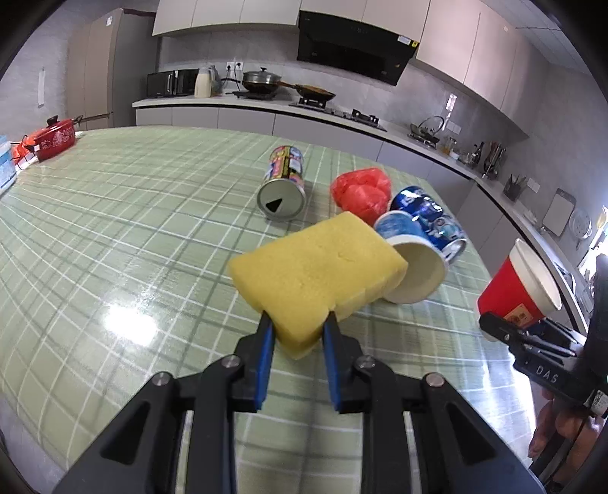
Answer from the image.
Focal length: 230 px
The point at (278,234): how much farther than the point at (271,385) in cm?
11.1

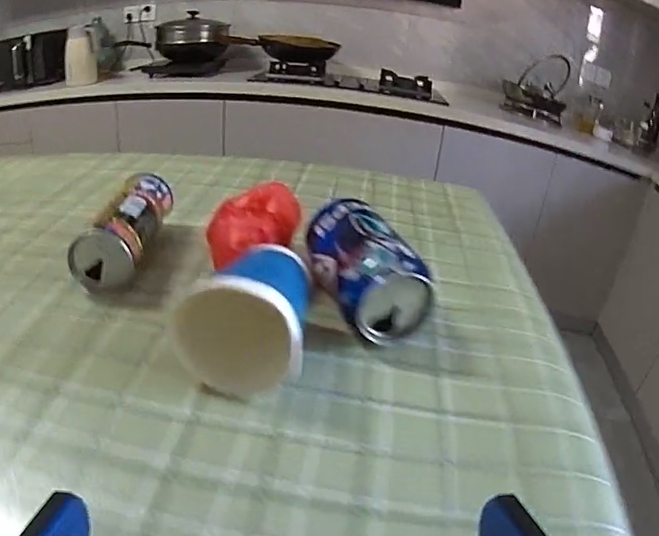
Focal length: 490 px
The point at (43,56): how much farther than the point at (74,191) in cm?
118.4

